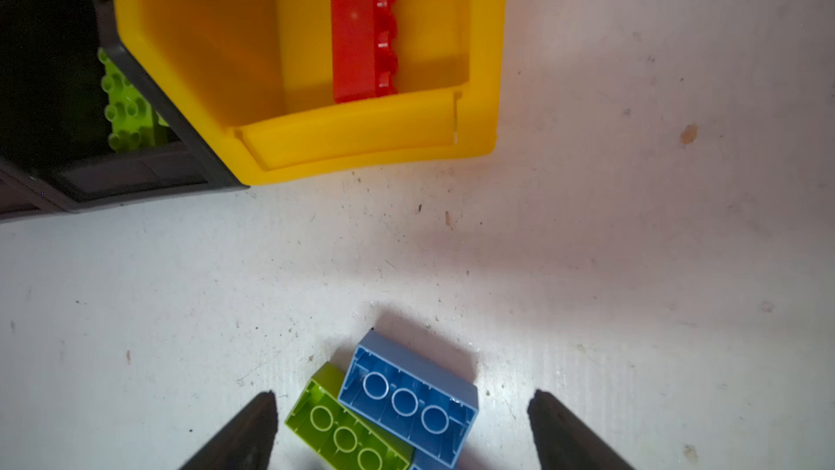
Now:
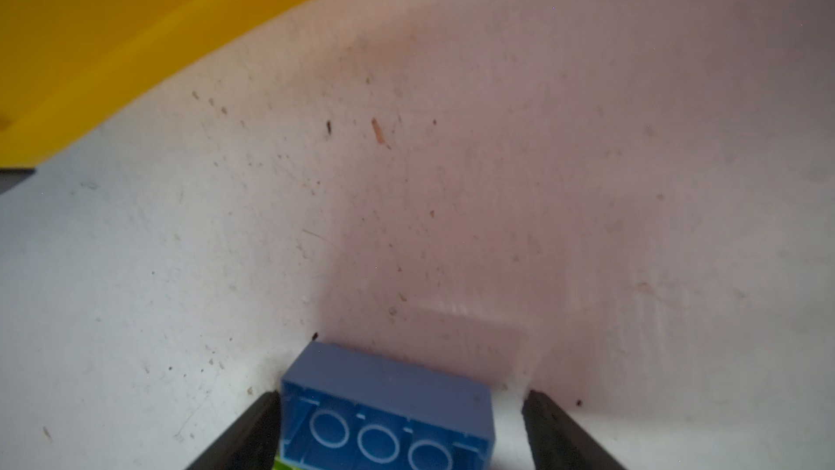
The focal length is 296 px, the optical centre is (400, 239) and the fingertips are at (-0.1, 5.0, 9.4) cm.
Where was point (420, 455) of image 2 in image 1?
[429, 415]
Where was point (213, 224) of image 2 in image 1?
[327, 241]
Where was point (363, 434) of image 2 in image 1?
[397, 393]
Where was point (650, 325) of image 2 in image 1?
[581, 371]
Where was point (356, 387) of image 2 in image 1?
[400, 364]
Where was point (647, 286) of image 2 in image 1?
[582, 347]
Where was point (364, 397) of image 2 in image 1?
[406, 368]
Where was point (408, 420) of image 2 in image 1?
[429, 388]
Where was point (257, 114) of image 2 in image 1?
[379, 188]
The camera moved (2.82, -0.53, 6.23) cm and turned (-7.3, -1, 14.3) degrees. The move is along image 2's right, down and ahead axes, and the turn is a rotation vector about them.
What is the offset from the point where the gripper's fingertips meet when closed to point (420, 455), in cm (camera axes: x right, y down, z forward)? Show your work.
Match in image 1: (429, 415)
Lens distortion: small
With the camera's turn undone = (429, 415) rotated by (7.3, 1, -14.3) degrees = (468, 356)
Parallax in y = 356 − 455 = -99 px
Pixels from centre = 356 − 239 = 117 px
Depth = (focal length × move down − pixels from centre × move ahead) ÷ parallax = (296 × (-0.53) − 117 × 6.23) ÷ (-99) = (-156.88 − 728.91) ÷ (-99) = -885.79 ÷ (-99) = 8.9 cm
Right of the camera ≈ 0.6 cm
Down from the camera ≈ 6.1 cm
From the fingertips = (right, down, depth) − fingertips = (0.6, 6.1, 8.9) − (-0.1, 5.0, 9.4) = (0.7, 1.1, -0.5) cm
Between the fingers? yes
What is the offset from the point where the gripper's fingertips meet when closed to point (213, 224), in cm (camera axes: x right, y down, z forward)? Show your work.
Match in image 1: (327, 241)
Lens distortion: small
With the camera's turn undone = (327, 241) rotated by (7.3, 1, -14.3) degrees = (330, 221)
Parallax in x = 330 − 213 = 117 px
Pixels from centre = 330 − 400 = -70 px
Depth = (focal length × move right − pixels from centre × move ahead) ÷ parallax = (296 × 2.82 − (-70) × 6.23) ÷ 117 = (834.72 − (-436.1)) ÷ 117 = 1270.82 ÷ 117 = 10.9 cm
Right of the camera = (x − centre x) × depth ÷ focal length = (213 − 400) × 10.9 ÷ 296 = -6.9 cm
Down from the camera = (y − centre y) × depth ÷ focal length = (224 − 239) × 10.9 ÷ 296 = -0.6 cm
From the fingertips = (right, down, depth) − fingertips = (-6.9, -0.6, 10.9) − (-0.1, 5.0, 9.4) = (-6.8, -5.6, 1.5) cm
Between the fingers? no
